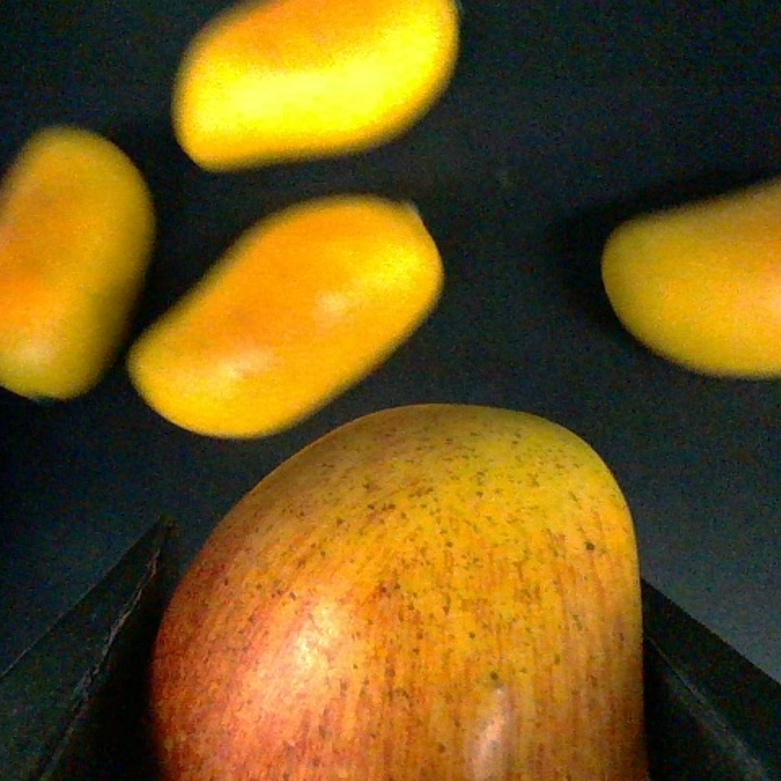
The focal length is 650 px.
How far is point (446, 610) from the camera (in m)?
0.062
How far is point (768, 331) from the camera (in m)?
0.182
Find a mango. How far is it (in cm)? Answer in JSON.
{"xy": [410, 584], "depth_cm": 6.3}
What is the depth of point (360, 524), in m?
0.068
